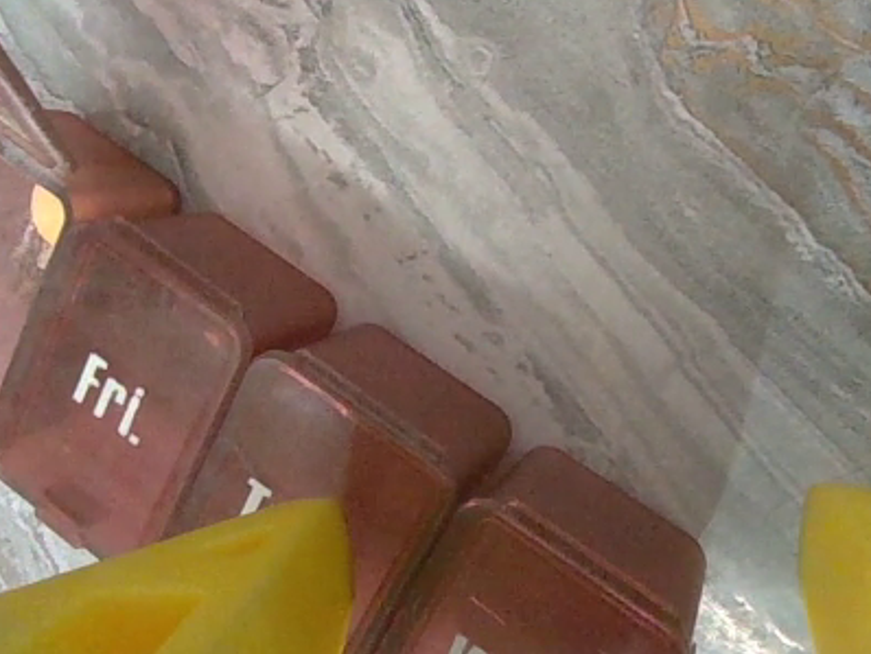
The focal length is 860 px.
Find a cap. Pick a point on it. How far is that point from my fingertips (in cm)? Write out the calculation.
Where the fingertips would meet: pixel (575, 532), depth ≈ 9.3 cm
Cap: pixel (152, 318), depth ≈ 9.9 cm
Forward = object depth - fingertip depth = 9.9 - 9.3 = 0.6 cm
Right of the fingertips ≈ -4.9 cm
Down from the fingertips ≈ -2.3 cm
Total distance = √(forward² + right² + down²) = √(0.6² + (-4.9)² + (-2.3)²) = 5.4 cm
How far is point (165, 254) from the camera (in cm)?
10.2
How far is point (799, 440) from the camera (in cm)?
10.1
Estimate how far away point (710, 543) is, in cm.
10.6
